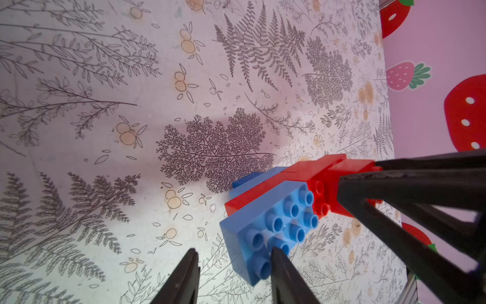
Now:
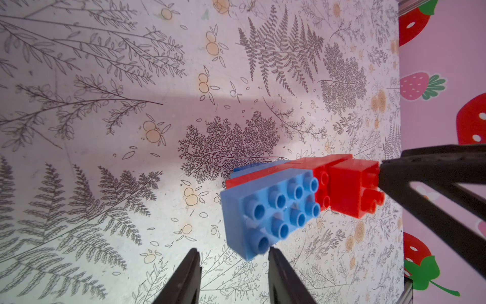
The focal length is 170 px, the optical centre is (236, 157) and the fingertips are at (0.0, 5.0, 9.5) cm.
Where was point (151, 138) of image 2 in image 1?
[125, 140]
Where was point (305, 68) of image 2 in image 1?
[288, 62]
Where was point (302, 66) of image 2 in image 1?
[284, 61]
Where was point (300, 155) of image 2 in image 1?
[288, 150]
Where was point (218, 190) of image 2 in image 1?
[202, 190]
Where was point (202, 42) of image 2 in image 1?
[177, 40]
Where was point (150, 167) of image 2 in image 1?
[127, 171]
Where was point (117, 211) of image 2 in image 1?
[92, 219]
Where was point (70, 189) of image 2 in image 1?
[37, 199]
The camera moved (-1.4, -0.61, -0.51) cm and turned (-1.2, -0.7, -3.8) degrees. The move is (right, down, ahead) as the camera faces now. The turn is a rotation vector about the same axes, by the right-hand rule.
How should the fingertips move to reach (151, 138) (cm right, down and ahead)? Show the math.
Match in image 1: (125, 140)
Lens distortion: small
Corrected for the turn = (125, 140) rotated by (1.2, 0.7, 3.8) degrees = (129, 129)
Parallax in x = 129 - 151 = -22 px
Pixels from centre = 129 - 236 = -107 px
Depth = (focal length × move right - pixels from centre × move ahead) / parallax = (170 × (-1.4) - (-107) × (-0.51)) / (-22) = (-238 - 54.57) / (-22) = -292.57 / (-22) = 13.3 cm
Right of the camera = (x - centre x) × depth / focal length = (151 - 236) × 13.3 / 170 = -6.7 cm
Down from the camera = (y - centre y) × depth / focal length = (138 - 157) × 13.3 / 170 = -1.5 cm
Offset = (right, down, depth) - fingertips = (-6.7, -1.5, 13.3) - (0.0, 5.0, 9.5) = (-6.7, -6.5, 3.8) cm
Would the fingertips close on that exact spot? no
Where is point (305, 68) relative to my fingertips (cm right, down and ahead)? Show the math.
Match in image 1: (288, 62)
Lens distortion: small
Corrected for the turn = (288, 62) rotated by (1.2, 0.7, 3.8) degrees = (297, 61)
Parallax in x = 297 - 305 = -8 px, too small to triangulate
Estimated depth ≈ 23.9 cm
Right of the camera ≈ 9.8 cm
Down from the camera ≈ -11.9 cm
Offset = (right, down, depth) - fingertips = (9.8, -11.9, 23.9) - (0.0, 5.0, 9.5) = (9.8, -16.9, 14.4) cm
Would the fingertips close on that exact spot? no
